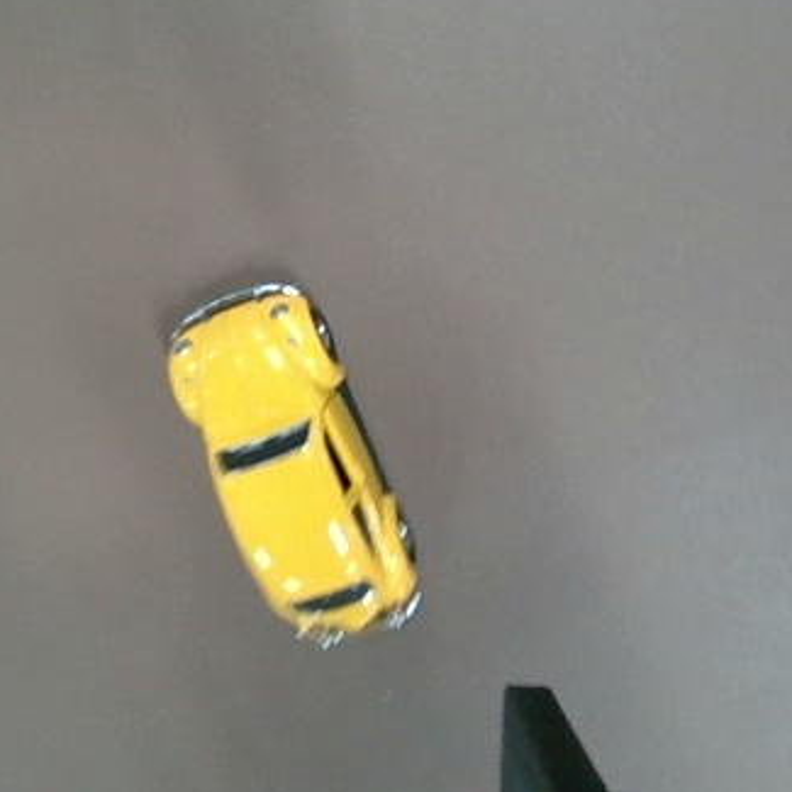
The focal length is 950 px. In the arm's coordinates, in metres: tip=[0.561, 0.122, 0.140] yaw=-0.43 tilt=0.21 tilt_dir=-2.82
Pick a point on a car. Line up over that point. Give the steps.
Car: pixel (320, 527)
Going straight down, the gripper lands at: (310, 484)
Error right in the picture ≈ 0.003 m
Error up in the picture ≈ -0.013 m
Picture right, in the arm's axes = (cos(yaw), sin(yaw)) = (cos(-0.43), sin(-0.43)) = (0.909, -0.417)
Picture up, in the arm's axes = (-sin(yaw), cos(yaw)) = (0.417, 0.909)
Move = error right · picture right + error up · picture up = 0.003 · (0.909, -0.417) + (-0.013) · (0.417, 0.909) = (-0.003, -0.013) m
New position = tip + move = (0.561, 0.122) + (-0.003, -0.013) = (0.558, 0.109) m
Length of the move = √((-0.003)² + (-0.013)²) = 0.013 m
Lined up before the move (within 0.02 m)? 0.013 < 0.02, so yes
